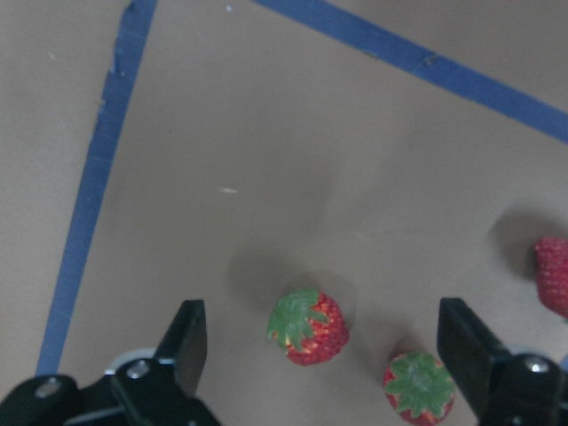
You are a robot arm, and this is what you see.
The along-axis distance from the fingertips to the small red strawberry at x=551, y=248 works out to 0.018 m.
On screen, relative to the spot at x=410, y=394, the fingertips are higher.
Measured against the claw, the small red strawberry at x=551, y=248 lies right.
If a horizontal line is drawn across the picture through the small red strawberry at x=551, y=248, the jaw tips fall below it.
